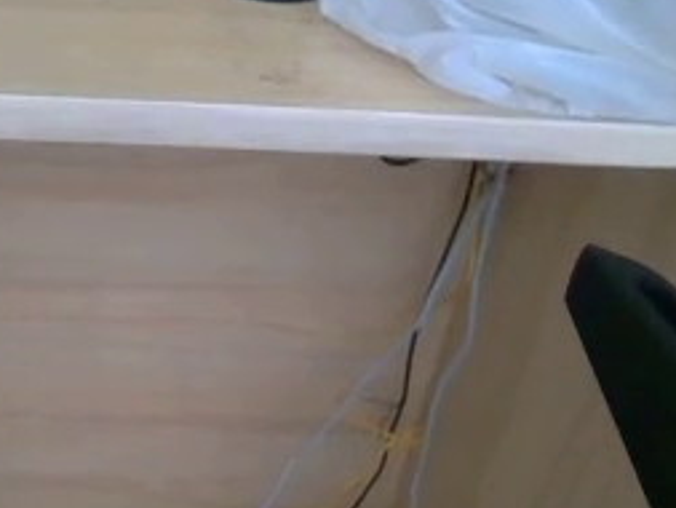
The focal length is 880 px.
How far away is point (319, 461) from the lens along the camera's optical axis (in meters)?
1.085

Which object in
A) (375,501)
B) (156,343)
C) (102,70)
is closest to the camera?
(102,70)

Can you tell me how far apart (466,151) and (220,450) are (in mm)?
781

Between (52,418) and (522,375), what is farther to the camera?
(52,418)

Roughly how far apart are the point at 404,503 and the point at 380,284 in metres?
0.322

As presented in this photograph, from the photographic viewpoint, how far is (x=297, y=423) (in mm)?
1055

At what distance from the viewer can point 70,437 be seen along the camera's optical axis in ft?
3.324

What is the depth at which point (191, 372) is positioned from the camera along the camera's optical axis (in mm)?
986

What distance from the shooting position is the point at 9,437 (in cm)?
99.8

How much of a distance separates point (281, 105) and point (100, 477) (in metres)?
0.840

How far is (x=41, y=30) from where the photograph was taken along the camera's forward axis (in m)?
0.376

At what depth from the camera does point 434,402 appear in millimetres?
1024

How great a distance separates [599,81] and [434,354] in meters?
0.658

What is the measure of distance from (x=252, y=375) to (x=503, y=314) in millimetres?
298

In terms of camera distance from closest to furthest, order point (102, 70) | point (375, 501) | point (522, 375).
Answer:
point (102, 70), point (522, 375), point (375, 501)

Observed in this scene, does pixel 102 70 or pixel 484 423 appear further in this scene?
pixel 484 423

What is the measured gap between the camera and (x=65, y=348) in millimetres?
938

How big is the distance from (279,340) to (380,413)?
0.164 meters

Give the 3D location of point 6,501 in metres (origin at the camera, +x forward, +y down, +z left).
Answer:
(1.058, 0.326, 0.434)

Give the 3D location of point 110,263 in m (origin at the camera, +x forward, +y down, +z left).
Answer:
(0.888, 0.011, 0.241)

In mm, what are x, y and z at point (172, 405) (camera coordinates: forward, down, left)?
(1010, 182, 200)

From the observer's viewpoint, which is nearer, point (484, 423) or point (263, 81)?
point (263, 81)

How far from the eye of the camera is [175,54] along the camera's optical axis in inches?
14.71
